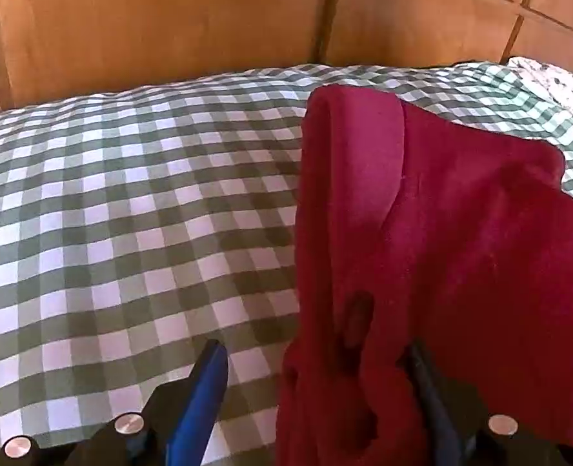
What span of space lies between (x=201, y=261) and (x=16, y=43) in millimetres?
343

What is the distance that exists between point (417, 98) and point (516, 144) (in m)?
0.171

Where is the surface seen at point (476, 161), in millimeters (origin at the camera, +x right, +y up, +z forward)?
(115, 45, 219)

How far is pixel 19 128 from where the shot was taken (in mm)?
278

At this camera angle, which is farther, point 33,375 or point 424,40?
point 424,40

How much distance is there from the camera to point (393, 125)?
214 mm

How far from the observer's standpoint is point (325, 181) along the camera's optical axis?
0.623 feet

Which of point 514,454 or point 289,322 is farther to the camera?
point 289,322

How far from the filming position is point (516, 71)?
22.28 inches

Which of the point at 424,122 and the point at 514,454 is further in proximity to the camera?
the point at 424,122

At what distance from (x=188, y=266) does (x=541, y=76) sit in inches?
26.95

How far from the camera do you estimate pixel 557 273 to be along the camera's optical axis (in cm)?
14.9

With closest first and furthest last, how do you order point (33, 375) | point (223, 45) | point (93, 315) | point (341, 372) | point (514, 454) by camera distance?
point (514, 454) < point (341, 372) < point (33, 375) < point (93, 315) < point (223, 45)

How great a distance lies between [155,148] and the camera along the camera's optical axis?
268mm

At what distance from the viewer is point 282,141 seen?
0.974 ft

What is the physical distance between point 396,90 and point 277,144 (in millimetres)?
197

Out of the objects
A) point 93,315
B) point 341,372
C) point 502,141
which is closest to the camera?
point 341,372

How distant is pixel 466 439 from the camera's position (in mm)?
66

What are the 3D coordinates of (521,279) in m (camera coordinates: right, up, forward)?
(0.101, -0.019, 0.148)

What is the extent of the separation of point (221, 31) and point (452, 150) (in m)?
0.317

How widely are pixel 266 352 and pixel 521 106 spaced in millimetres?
513

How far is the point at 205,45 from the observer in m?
0.416

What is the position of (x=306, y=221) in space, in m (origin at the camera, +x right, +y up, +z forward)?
(0.009, 0.005, 0.180)
